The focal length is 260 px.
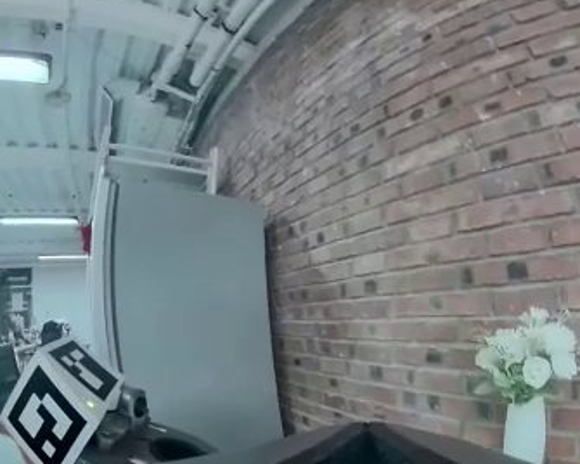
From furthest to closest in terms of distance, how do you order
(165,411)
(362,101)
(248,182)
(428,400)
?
1. (248,182)
2. (362,101)
3. (165,411)
4. (428,400)

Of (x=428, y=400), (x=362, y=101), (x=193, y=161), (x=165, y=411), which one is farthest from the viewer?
(x=193, y=161)

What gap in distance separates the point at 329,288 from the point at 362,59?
755 millimetres

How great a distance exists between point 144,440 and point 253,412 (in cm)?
76.9

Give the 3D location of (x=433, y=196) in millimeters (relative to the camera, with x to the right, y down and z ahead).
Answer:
(314, -94, 540)

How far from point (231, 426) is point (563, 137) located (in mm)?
1168

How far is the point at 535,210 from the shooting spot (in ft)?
1.16

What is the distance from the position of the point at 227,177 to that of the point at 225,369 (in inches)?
43.95

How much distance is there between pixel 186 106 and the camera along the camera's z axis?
6.502ft

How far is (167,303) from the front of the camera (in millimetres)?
756

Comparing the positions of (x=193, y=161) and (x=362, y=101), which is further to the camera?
(x=193, y=161)

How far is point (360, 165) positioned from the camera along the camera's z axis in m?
0.74

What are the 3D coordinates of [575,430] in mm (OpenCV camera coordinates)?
(487, 329, 188)

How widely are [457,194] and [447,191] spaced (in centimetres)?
2.7

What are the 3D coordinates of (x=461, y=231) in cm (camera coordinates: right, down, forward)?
(34.9, -1.7, 47.3)

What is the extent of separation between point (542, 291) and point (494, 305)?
0.10 metres

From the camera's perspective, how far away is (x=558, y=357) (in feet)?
0.63

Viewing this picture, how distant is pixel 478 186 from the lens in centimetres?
45.6

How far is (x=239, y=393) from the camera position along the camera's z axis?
791 millimetres

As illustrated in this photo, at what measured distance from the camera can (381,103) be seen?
0.72 meters

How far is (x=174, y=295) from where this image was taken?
0.78m

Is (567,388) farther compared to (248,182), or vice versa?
(248,182)
